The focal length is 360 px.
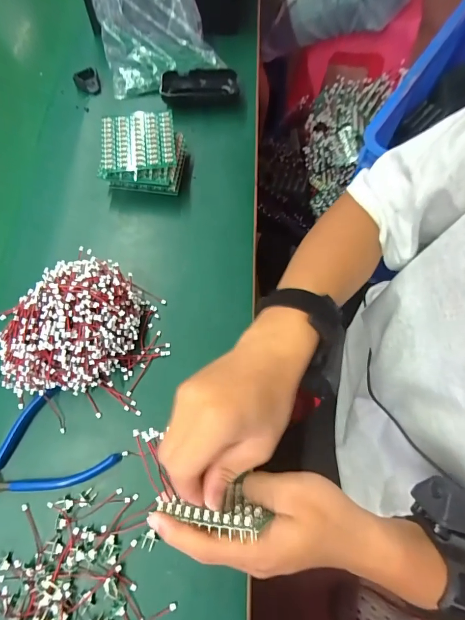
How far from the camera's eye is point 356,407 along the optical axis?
18.41 inches

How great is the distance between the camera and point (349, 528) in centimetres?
24.4

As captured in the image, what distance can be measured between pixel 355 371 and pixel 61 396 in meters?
0.38

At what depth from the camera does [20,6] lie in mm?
951

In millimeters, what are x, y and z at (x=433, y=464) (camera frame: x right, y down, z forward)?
(198, 153, 363)

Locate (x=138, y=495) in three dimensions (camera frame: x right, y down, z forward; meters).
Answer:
(-0.089, 0.175, 0.338)

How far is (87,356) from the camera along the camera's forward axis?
343 millimetres

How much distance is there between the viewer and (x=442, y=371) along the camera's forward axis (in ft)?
0.99

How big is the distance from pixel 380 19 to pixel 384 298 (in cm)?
108.5

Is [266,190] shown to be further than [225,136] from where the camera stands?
Yes

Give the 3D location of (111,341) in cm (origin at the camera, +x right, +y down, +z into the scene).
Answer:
(-12.0, 3.1, 35.0)

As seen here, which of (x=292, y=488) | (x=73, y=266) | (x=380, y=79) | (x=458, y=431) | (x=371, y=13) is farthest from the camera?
(x=371, y=13)

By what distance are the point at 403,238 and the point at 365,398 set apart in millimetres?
212

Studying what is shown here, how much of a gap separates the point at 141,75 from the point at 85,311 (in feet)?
1.27

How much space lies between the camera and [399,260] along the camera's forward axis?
1.164 ft

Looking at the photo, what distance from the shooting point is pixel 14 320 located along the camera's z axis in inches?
14.03

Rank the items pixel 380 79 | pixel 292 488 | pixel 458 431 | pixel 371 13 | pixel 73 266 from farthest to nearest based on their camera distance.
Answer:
pixel 371 13 > pixel 380 79 > pixel 73 266 > pixel 458 431 > pixel 292 488

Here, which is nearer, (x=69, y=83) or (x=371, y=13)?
(x=69, y=83)

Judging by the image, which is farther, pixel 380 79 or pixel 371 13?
pixel 371 13

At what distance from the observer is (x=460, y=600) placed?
0.25 m

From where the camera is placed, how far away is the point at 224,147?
51.3cm

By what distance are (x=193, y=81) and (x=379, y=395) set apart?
1.656 ft

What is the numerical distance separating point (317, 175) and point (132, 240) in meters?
0.61
